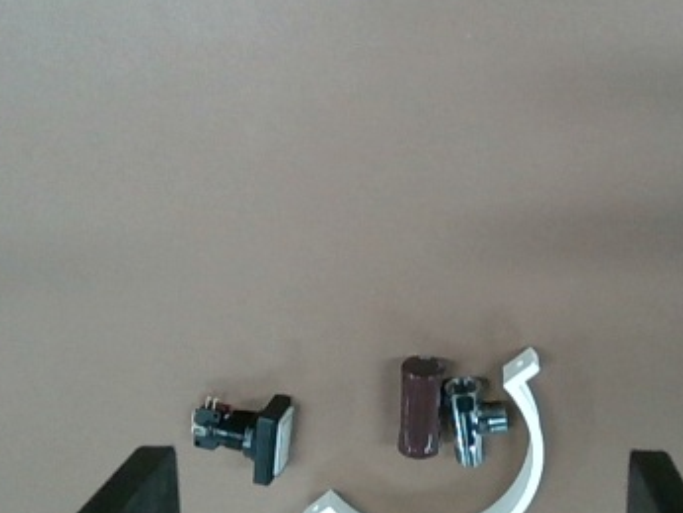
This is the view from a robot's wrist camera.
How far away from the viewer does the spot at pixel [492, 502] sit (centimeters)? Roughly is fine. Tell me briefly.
The spot at pixel [492, 502] sits 54 cm from the camera.
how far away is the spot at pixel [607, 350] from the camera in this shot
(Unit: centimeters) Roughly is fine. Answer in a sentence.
From where the picture was taken, the spot at pixel [607, 350] is about 50 cm away.
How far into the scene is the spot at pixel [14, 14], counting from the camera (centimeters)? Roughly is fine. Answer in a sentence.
In camera coordinates, the spot at pixel [14, 14] has a depth of 47 cm.
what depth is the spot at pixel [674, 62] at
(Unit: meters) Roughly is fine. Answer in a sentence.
The distance between the lens and the spot at pixel [674, 62] is 0.44 m.
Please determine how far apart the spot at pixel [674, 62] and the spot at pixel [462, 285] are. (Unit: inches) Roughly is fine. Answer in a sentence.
The distance separating the spot at pixel [674, 62] and the spot at pixel [462, 285] is roughly 8 in.
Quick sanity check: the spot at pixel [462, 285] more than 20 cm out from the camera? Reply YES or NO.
YES
